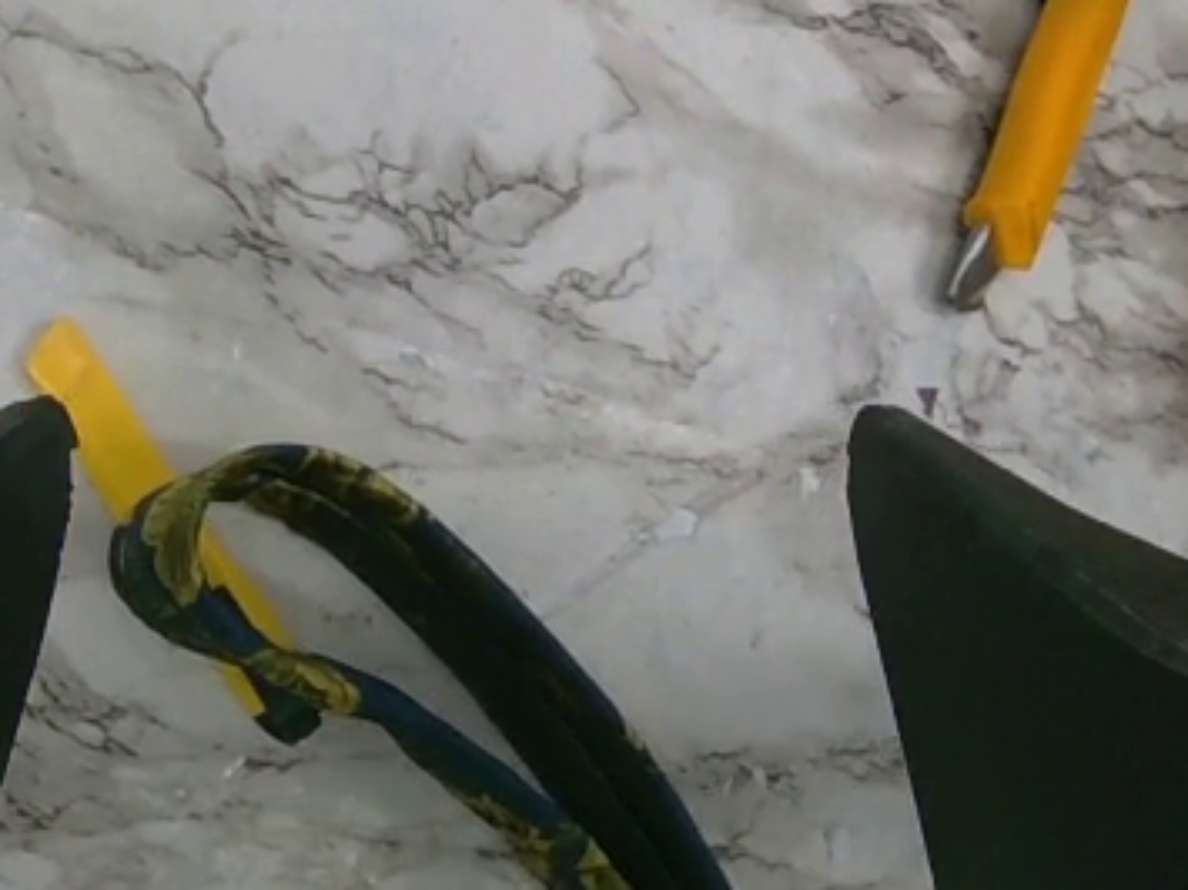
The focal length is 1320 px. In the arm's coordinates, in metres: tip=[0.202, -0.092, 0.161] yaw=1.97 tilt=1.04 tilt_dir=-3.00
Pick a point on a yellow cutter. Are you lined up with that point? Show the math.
Yellow cutter: at (122, 456)
Going straight down, the gripper lands at: (201, 429)
Error right in the picture ≈ -0.016 m
Error up in the picture ≈ -0.005 m
Picture right, in the arm's axes = (cos(yaw), sin(yaw)) = (cos(1.97), sin(1.97)) = (-0.389, 0.921)
Picture up, in the arm's axes = (-sin(yaw), cos(yaw)) = (-0.921, -0.389)
Move = error right × picture right + error up × picture up = -0.016 × (-0.389, 0.921) + (-0.005) × (-0.921, -0.389) = (0.011, -0.013) m
New position = tip + move = (0.202, -0.092) + (0.011, -0.013) = (0.213, -0.105) m
Length of the move = √(0.011² + (-0.013)²) = 0.017 m
Lined up (within 0.02 m)? 0.017 < 0.02, so yes
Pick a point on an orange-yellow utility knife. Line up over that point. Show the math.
Orange-yellow utility knife: at (1065, 55)
Going straight down, the gripper lands at: (201, 429)
Error right in the picture ≈ 0.236 m
Error up in the picture ≈ 0.106 m
Picture right, in the arm's axes = (cos(yaw), sin(yaw)) = (cos(1.97), sin(1.97)) = (-0.389, 0.921)
Picture up, in the arm's axes = (-sin(yaw), cos(yaw)) = (-0.921, -0.389)
Move = error right × picture right + error up × picture up = 0.236 × (-0.389, 0.921) + 0.106 × (-0.921, -0.389) = (-0.189, 0.176) m
New position = tip + move = (0.202, -0.092) + (-0.189, 0.176) = (0.013, 0.084) m
Length of the move = √((-0.189)² + 0.176²) = 0.258 m
Lined up before the move (within 0.02 m)? 0.258 ≥ 0.02, so no
